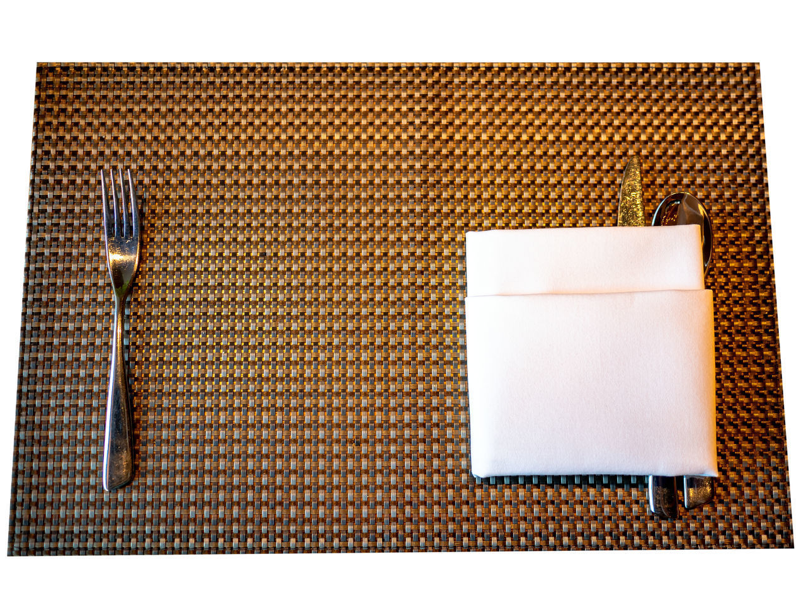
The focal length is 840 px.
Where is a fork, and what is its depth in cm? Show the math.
Pixel: (123, 287)
Opposite edges: (115, 487), (120, 170)
Size in the image = √((120 − 115)² + (487 − 170)²) = 317 px
True size ≈ 18.9 cm
Distance = focal length × true size / size in the image = 840 × 18.9 / 317 = 50.1 cm
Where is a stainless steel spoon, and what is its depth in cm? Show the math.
Pixel: (691, 215)
Opposite edges: (686, 193), (698, 505)
Size in the image = √((698 − 686)² + (505 − 193)²) = 312 px
True size ≈ 19.1 cm
Distance = focal length × true size / size in the image = 840 × 19.1 / 312 = 51.4 cm
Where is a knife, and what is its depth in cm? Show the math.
Pixel: (638, 220)
Opposite edges: (629, 162), (665, 517)
Size in the image = √((665 − 629)² + (517 − 162)²) = 357 px
True size ≈ 22.0 cm
Distance = focal length × true size / size in the image = 840 × 22.0 / 357 = 51.8 cm
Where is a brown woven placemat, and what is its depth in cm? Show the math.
Pixel: (359, 301)
Opposite edges: (26, 335), (771, 256)
Size in the image = √((771 − 26)² + (335 − 256)²) = 749 px
True size ≈ 45.9 cm
Distance = focal length × true size / size in the image = 840 × 45.9 / 749 = 51.5 cm
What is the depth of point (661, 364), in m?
0.47
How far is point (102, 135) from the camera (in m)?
0.53
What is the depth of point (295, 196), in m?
0.53
